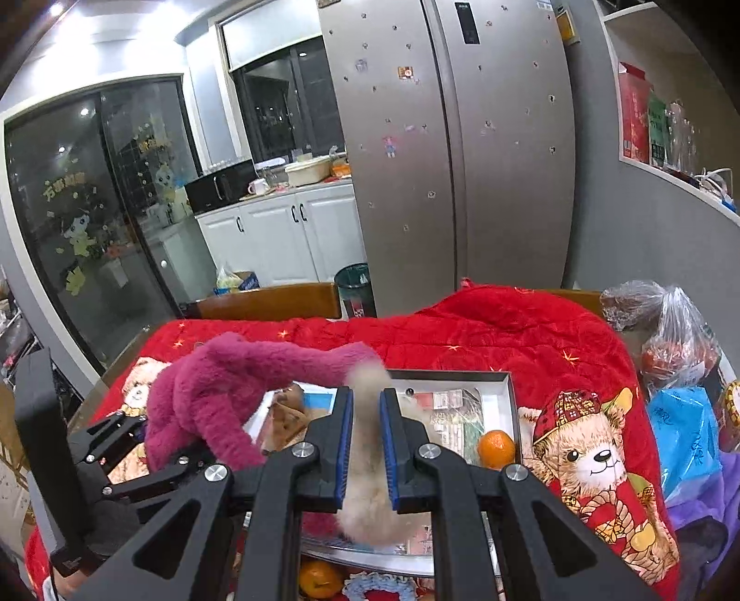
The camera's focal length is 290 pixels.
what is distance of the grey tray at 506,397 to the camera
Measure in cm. 27.1cm
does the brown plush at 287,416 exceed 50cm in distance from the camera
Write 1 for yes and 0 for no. 0
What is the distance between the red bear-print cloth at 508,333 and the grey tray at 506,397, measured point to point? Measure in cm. 12.4cm
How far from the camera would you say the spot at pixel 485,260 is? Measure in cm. 109.8cm
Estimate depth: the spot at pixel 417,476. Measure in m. 0.072m
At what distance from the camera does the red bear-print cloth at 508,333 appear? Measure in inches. 14.3in
